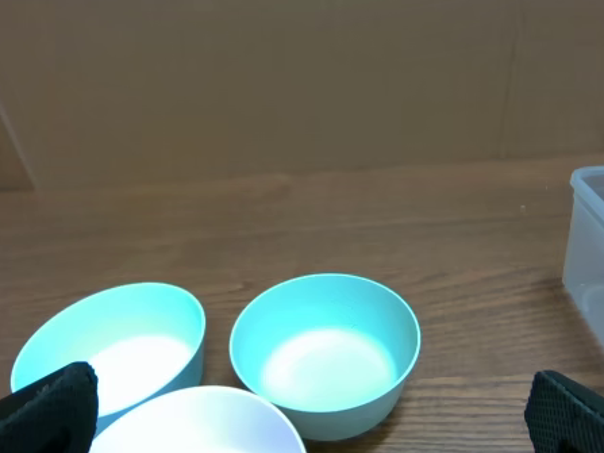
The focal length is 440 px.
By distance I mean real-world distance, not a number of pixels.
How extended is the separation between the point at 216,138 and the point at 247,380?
400mm

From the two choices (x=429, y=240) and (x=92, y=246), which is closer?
(x=429, y=240)

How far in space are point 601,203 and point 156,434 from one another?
31.1 cm

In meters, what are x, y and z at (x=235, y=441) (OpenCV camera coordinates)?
(-0.037, 0.120, 0.244)

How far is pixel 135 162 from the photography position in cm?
62.0

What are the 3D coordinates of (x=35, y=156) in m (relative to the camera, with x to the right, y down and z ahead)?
(-0.371, -0.098, 0.622)

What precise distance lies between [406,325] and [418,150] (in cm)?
36.3

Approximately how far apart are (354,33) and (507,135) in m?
0.25

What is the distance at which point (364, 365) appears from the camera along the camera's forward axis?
0.31m

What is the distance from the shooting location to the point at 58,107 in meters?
0.58

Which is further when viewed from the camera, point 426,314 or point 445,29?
point 445,29

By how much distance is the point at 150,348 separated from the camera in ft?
1.12

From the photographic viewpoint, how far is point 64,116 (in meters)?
0.59

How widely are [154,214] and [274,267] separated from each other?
20.7cm

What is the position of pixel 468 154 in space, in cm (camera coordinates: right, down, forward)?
(22.8, -9.8, 59.4)

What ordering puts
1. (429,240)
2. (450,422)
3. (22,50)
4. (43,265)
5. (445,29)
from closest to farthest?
(450,422)
(429,240)
(43,265)
(445,29)
(22,50)

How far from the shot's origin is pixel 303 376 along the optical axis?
304 millimetres

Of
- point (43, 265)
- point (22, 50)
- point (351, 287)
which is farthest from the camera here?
point (22, 50)

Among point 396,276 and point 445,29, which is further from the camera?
point 445,29

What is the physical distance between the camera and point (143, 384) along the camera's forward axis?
0.31 metres

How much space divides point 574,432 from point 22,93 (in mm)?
681

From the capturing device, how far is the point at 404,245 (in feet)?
1.43

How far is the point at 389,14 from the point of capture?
1.669 feet
